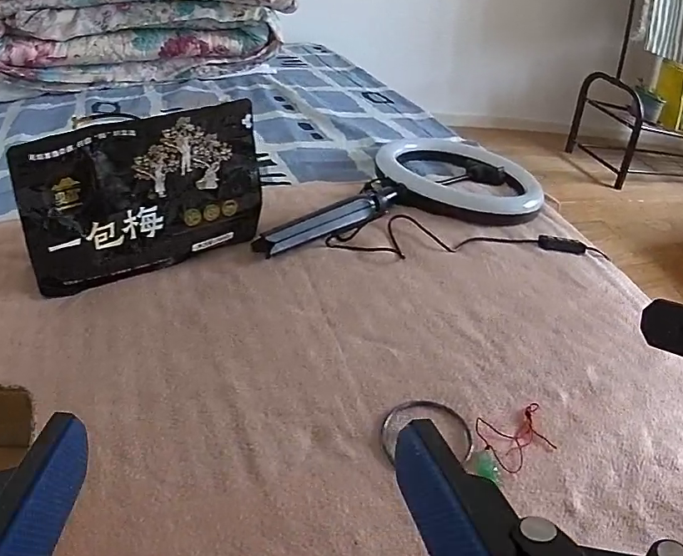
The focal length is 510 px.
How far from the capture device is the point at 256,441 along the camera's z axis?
0.339 meters

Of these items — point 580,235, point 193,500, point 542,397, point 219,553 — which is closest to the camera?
point 219,553

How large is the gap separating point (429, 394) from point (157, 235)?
0.284 m

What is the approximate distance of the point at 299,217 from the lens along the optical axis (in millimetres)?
586

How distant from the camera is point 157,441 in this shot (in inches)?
12.75

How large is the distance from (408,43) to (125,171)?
62.66 inches

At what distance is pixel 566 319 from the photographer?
0.506 meters

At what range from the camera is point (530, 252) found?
60.8cm

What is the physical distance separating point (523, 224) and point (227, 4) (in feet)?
2.613

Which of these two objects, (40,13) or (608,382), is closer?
(608,382)

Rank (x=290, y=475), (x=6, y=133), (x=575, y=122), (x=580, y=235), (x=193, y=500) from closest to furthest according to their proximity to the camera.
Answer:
(x=193, y=500) → (x=290, y=475) → (x=580, y=235) → (x=6, y=133) → (x=575, y=122)

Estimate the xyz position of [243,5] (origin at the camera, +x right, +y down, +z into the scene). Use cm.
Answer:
(-19.3, -60.8, 101.8)

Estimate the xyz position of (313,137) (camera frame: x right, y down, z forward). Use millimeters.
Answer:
(-44, -241, 862)

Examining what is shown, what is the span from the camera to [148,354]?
1.274ft

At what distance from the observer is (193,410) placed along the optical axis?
0.351m

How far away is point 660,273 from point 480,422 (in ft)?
4.192

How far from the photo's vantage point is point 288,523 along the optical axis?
291 mm

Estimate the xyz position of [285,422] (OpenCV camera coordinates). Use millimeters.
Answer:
(-38, 103, 356)

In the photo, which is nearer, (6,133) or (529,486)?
(529,486)

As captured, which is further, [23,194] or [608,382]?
[608,382]

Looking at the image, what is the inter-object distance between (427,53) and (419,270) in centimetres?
152.3

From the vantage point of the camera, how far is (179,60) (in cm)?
106.6

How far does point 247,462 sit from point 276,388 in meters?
0.071
